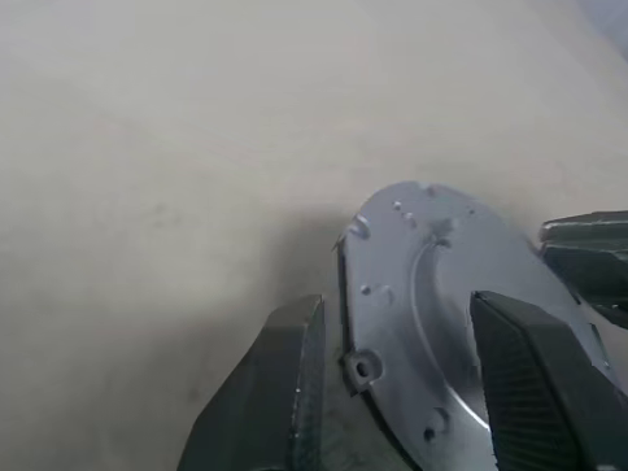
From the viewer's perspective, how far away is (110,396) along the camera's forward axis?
10.6 cm

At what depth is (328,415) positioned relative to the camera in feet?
0.34

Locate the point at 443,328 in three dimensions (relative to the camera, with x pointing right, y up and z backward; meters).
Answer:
(0.029, -0.021, -0.114)

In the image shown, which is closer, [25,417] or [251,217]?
[25,417]

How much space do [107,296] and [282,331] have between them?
0.05 metres

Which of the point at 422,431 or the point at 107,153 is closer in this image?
the point at 422,431

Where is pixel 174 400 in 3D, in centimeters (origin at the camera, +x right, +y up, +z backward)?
(-3.0, -3.6, -11.1)

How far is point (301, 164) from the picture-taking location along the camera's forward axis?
0.595ft

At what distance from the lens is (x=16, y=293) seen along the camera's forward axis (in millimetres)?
111

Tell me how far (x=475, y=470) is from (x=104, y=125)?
13.2cm

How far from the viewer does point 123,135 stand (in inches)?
6.02

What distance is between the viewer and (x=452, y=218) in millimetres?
147

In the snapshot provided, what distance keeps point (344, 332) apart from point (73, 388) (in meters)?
0.06

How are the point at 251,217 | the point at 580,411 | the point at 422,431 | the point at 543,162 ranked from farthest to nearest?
1. the point at 543,162
2. the point at 251,217
3. the point at 422,431
4. the point at 580,411

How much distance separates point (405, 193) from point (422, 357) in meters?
0.06

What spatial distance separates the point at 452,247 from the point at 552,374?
73mm

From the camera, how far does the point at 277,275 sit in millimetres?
145

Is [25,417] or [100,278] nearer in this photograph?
[25,417]

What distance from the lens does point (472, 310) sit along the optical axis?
102 millimetres

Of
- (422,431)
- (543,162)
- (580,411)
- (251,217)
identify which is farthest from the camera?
(543,162)

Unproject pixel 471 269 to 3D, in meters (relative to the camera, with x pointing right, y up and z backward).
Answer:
(0.042, -0.009, -0.136)

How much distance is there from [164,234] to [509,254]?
98 mm

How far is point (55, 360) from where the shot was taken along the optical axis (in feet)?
0.35
